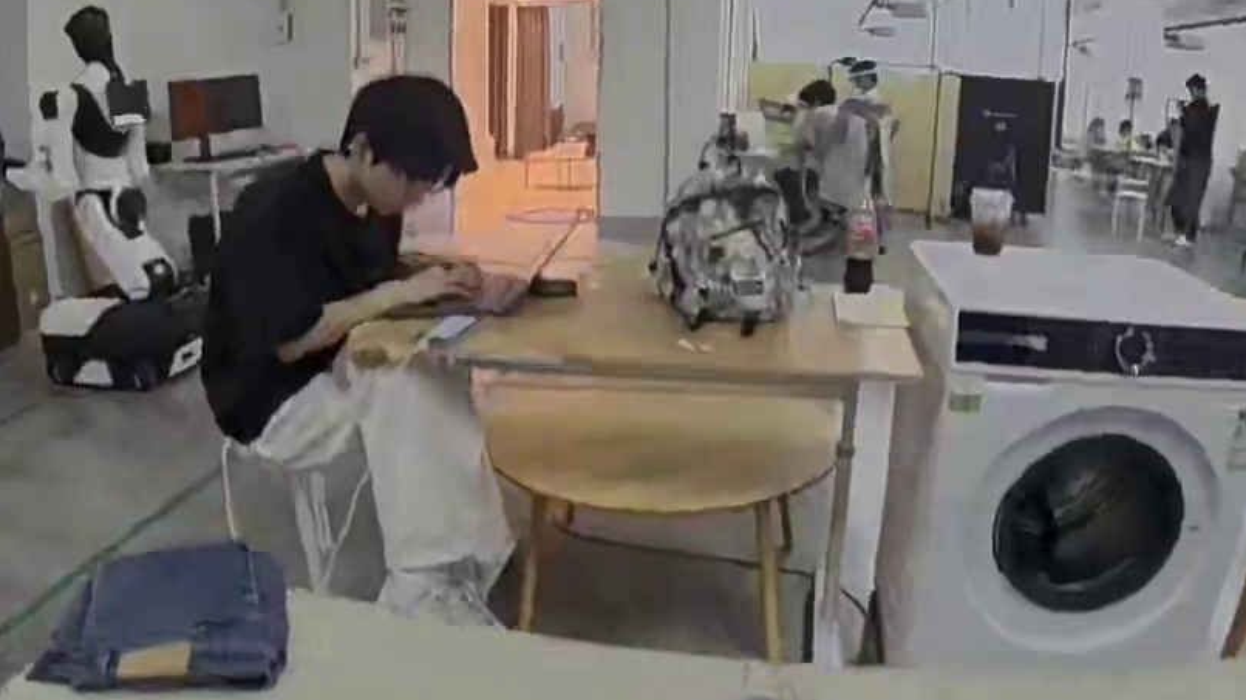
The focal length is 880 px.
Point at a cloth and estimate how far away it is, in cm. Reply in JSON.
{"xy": [190, 614], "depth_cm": 81.2}
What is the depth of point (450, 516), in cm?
149.0
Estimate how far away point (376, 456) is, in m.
1.457
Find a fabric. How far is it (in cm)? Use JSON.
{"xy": [418, 431], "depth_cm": 145.8}
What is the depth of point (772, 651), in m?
1.731
